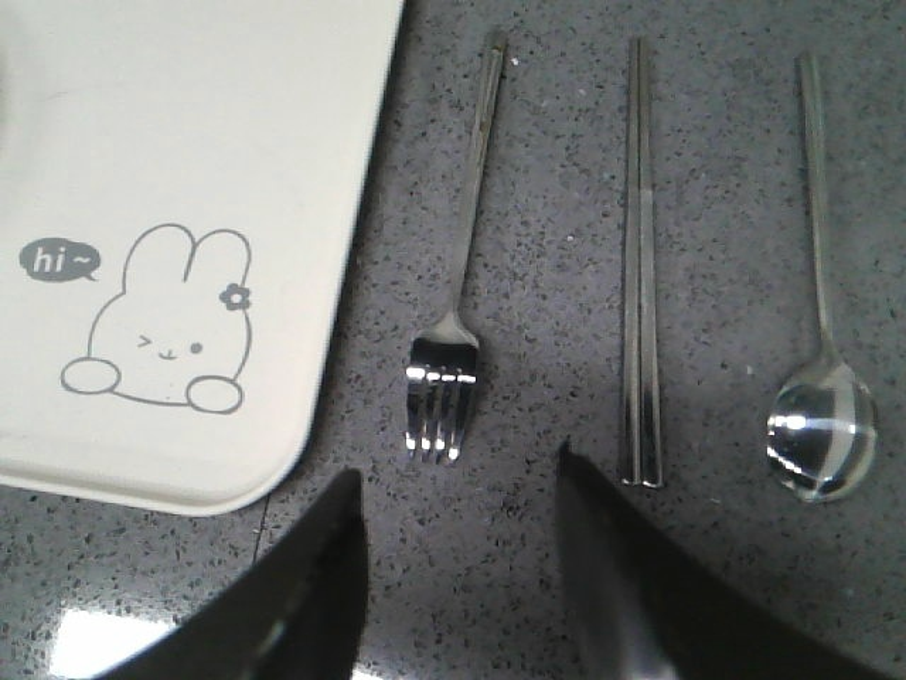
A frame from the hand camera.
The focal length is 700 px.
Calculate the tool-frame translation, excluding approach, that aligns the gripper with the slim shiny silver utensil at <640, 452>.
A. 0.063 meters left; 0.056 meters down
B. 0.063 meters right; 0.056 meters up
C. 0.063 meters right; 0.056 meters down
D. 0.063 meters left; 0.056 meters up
C
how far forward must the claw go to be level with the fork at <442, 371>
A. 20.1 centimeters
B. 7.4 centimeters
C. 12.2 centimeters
C
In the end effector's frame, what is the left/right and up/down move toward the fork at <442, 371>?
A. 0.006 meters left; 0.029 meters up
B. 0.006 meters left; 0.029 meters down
B
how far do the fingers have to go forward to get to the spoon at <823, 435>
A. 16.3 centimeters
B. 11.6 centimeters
B
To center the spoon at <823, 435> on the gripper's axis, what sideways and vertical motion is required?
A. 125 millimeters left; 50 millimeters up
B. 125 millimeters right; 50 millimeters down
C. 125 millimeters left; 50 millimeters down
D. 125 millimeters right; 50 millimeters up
B
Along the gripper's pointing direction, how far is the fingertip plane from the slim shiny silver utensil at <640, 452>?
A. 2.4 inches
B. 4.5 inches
B
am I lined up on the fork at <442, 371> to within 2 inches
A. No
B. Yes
B
